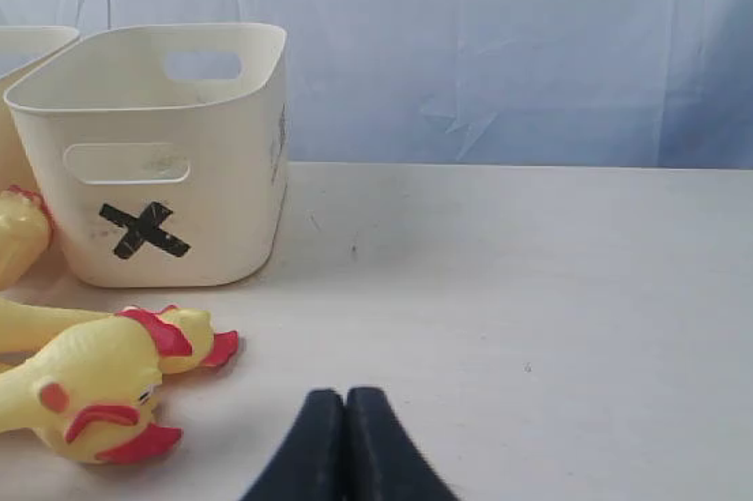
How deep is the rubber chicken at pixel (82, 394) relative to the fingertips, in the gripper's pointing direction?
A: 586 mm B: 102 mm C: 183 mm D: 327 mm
C
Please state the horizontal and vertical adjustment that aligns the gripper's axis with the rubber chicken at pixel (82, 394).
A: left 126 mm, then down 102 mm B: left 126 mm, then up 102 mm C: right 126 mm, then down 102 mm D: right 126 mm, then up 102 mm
A
